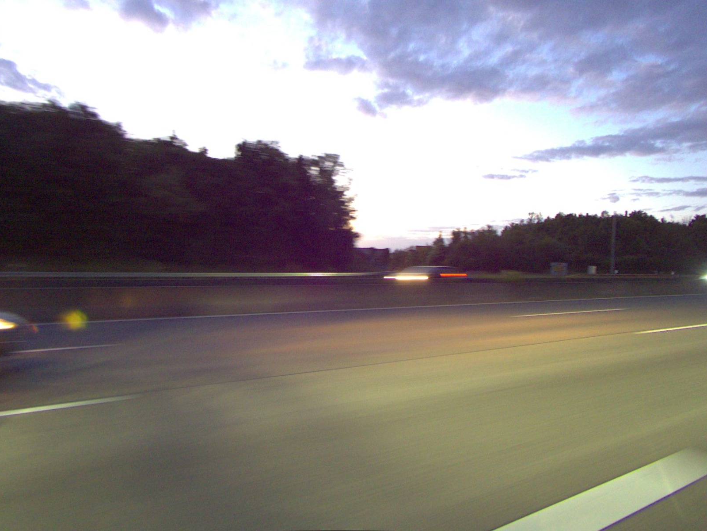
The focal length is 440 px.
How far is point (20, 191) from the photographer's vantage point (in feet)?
101

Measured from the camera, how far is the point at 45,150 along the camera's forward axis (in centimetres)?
3092

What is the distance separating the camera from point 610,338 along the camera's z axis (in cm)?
964

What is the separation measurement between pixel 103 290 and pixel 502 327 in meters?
10.5

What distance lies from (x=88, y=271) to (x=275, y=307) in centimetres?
2582

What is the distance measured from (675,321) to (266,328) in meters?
11.9

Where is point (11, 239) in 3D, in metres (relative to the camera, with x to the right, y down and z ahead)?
(-24.56, -1.81, 30.56)

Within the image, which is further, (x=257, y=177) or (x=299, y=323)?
(x=257, y=177)

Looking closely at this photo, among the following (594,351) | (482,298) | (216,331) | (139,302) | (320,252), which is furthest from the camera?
(320,252)

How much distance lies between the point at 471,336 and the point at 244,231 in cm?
3678

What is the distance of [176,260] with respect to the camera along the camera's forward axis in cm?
3809

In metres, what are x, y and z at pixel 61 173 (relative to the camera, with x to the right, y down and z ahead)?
(-21.51, -6.46, 31.42)

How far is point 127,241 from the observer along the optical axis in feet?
116

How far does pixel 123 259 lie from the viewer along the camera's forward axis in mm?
35416

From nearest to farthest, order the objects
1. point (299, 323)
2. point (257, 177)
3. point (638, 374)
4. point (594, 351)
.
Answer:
point (638, 374)
point (594, 351)
point (299, 323)
point (257, 177)

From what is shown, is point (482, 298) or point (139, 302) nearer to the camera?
point (139, 302)

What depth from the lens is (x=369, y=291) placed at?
52.4 feet

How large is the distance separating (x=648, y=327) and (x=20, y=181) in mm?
37442

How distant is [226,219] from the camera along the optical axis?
1601 inches

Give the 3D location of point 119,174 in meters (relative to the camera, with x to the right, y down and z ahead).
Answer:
(-21.80, -8.10, 39.84)

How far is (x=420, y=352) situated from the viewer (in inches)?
300

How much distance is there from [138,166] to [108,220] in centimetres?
726

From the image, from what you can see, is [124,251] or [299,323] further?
[124,251]
